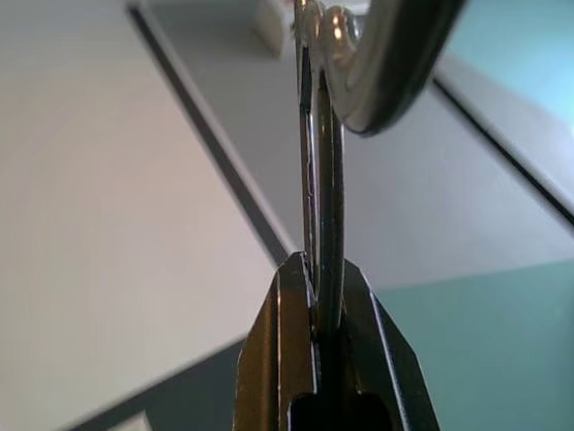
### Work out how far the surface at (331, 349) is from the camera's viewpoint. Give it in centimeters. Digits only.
7.1

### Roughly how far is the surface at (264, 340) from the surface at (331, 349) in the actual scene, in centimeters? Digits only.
1.2

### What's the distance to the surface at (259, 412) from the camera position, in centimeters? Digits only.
6.2

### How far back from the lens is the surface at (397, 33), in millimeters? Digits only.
51

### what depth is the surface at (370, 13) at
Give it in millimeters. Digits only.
52

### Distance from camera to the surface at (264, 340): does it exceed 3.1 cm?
yep

